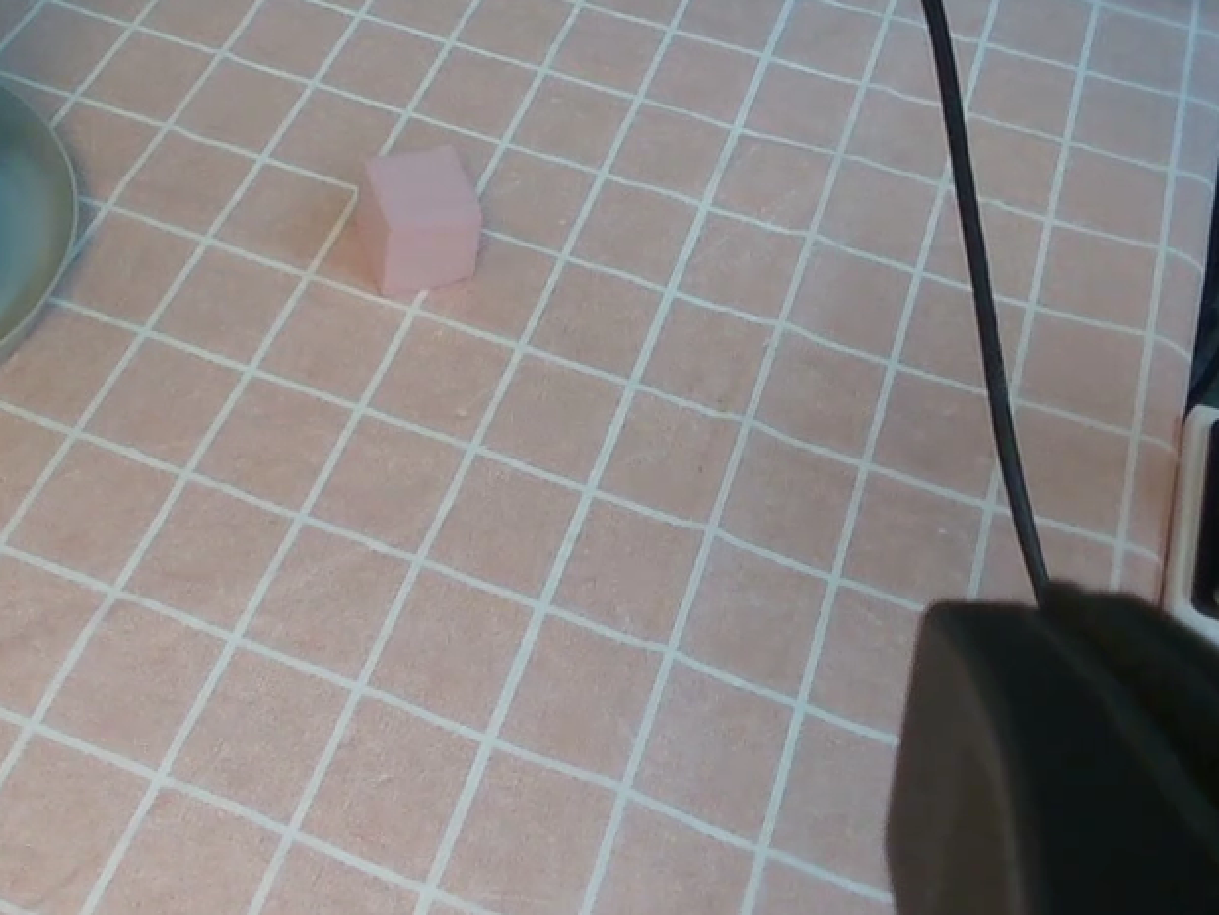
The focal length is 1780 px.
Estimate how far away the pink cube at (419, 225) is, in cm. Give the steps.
Physical span ≈ 5.1 cm
Edge pixels: (407, 154), (430, 288)
Span in pixels = √((430 − 407)² + (288 − 154)²) = 136 px
Distance = focal length × physical span ÷ span in pixels = 1780 × 5.1 ÷ 136 = 66.8 cm
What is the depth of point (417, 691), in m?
0.536
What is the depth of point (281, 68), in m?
0.743
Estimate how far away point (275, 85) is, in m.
0.734
